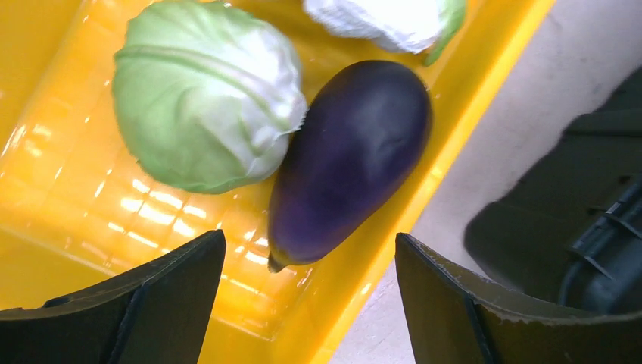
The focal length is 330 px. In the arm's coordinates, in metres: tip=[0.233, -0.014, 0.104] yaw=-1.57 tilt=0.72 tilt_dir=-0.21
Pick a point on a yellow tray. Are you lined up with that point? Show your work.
Yellow tray: pixel (92, 220)
Going straight down, the gripper lands at: (301, 220)
Error right in the image ≈ -0.135 m
Error up in the image ≈ -0.011 m
Image right, in the arm's axes = (cos(yaw), sin(yaw)) = (cos(-1.57), sin(-1.57)) = (0.001, -1.000)
Image up, in the arm's axes = (-sin(yaw), cos(yaw)) = (1.000, 0.001)
Move = error right × image right + error up × image up = -0.135 × (0.001, -1.000) + (-0.011) × (1.000, 0.001) = (-0.011, 0.135) m
Target = tip + move = (0.233, -0.014) + (-0.011, 0.135) = (0.222, 0.121) m
Length of the move = √((-0.011)² + 0.135²) = 0.135 m
Lined up (within 0.02 m)? 0.135 ≥ 0.02, so no
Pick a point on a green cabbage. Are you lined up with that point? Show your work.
Green cabbage: pixel (210, 105)
Going straight down, the gripper lands at: (301, 220)
Error right in the image ≈ -0.043 m
Error up in the image ≈ 0.058 m
Image right, in the arm's axes = (cos(yaw), sin(yaw)) = (cos(-1.57), sin(-1.57)) = (0.001, -1.000)
Image up, in the arm's axes = (-sin(yaw), cos(yaw)) = (1.000, 0.001)
Move = error right × image right + error up × image up = -0.043 × (0.001, -1.000) + 0.058 × (1.000, 0.001) = (0.058, 0.043) m
Target = tip + move = (0.233, -0.014) + (0.058, 0.043) = (0.291, 0.029) m
Length of the move = √(0.058² + 0.043²) = 0.072 m
Lined up (within 0.02 m)? 0.072 ≥ 0.02, so no
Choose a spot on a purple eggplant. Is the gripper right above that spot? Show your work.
Purple eggplant: pixel (357, 145)
Going straight down, the gripper lands at: (301, 220)
Error right in the image ≈ 0.025 m
Error up in the image ≈ 0.041 m
Image right, in the arm's axes = (cos(yaw), sin(yaw)) = (cos(-1.57), sin(-1.57)) = (0.001, -1.000)
Image up, in the arm's axes = (-sin(yaw), cos(yaw)) = (1.000, 0.001)
Move = error right × image right + error up × image up = 0.025 × (0.001, -1.000) + 0.041 × (1.000, 0.001) = (0.041, -0.025) m
Target = tip + move = (0.233, -0.014) + (0.041, -0.025) = (0.274, -0.039) m
Length of the move = √(0.041² + (-0.025)²) = 0.048 m
Lined up (within 0.02 m)? 0.048 ≥ 0.02, so no
